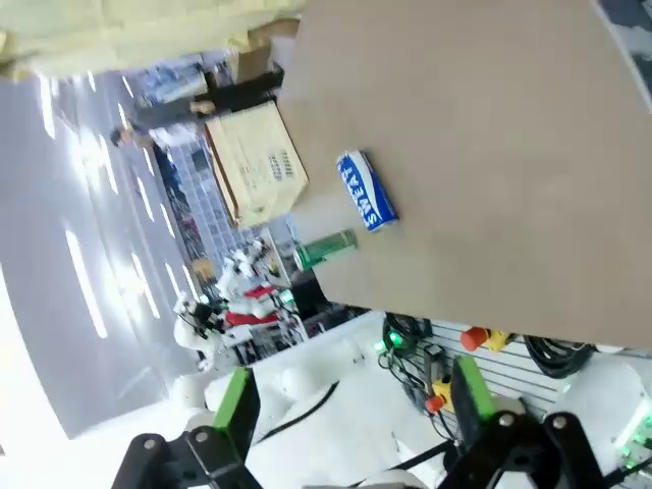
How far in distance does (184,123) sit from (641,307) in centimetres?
279.3

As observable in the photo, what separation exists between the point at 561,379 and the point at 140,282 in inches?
149.85

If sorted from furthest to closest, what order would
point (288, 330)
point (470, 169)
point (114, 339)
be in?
point (288, 330)
point (114, 339)
point (470, 169)

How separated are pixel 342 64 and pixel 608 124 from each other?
1.350 feet

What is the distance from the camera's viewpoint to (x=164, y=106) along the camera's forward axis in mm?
2388

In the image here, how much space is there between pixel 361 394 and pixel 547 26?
180.3cm

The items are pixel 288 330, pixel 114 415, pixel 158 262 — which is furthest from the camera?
pixel 158 262

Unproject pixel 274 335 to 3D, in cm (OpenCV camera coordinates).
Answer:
(-56.8, 83.1, 361.7)

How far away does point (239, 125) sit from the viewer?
0.864m

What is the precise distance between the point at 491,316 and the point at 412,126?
0.841 ft

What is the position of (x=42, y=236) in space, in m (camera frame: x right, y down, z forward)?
(-2.026, -0.112, 2.032)

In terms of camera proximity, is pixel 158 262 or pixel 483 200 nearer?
pixel 483 200

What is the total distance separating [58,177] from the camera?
245.4cm

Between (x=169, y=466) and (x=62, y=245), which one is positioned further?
(x=62, y=245)

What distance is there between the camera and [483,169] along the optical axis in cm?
34.9

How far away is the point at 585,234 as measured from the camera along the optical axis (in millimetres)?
259

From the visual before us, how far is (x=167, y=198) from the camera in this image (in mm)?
4753

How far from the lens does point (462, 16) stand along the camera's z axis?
275 mm

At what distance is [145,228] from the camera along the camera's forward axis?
4.097m

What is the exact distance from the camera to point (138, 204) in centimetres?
411.5

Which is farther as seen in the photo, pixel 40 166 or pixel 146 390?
pixel 146 390

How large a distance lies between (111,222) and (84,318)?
1.318 m

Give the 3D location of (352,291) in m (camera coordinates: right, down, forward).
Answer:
(0.055, 0.099, 0.929)
